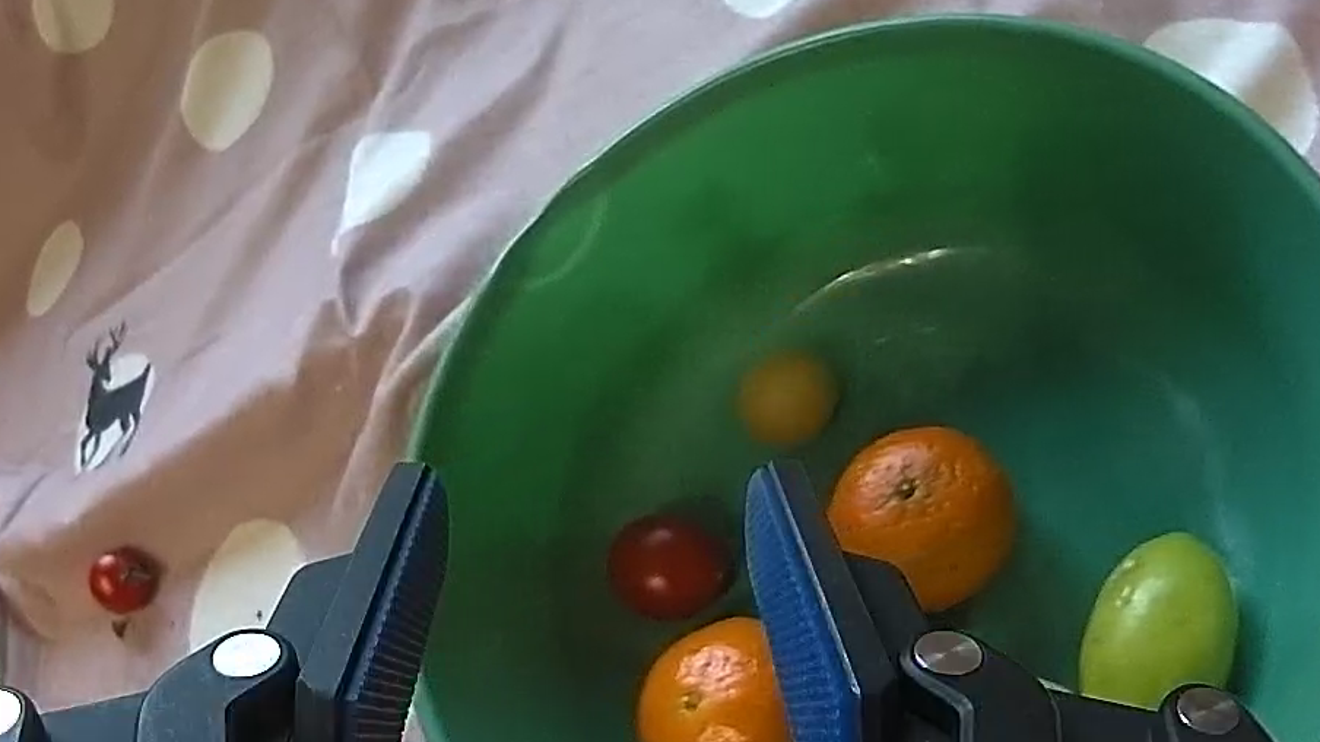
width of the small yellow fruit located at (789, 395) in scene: 27 mm
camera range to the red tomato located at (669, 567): 215 mm
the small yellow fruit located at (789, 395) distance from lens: 232 mm
